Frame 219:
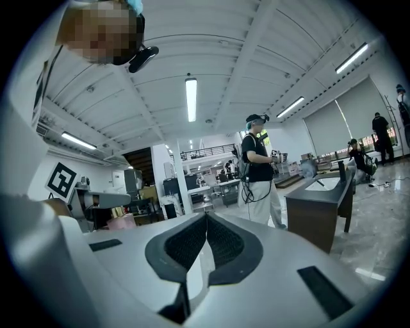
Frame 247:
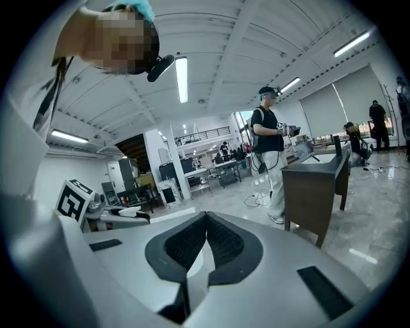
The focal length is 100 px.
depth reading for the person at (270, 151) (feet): 3
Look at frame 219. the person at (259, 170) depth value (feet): 3
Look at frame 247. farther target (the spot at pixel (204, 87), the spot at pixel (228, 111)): spot at pixel (228, 111)
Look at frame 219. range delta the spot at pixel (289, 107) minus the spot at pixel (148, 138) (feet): -3
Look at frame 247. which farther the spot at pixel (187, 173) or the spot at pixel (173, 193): spot at pixel (187, 173)
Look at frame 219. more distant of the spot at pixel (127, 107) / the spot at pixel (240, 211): spot at pixel (240, 211)
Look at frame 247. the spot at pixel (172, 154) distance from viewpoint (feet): 10
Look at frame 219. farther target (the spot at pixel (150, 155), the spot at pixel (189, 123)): spot at pixel (150, 155)
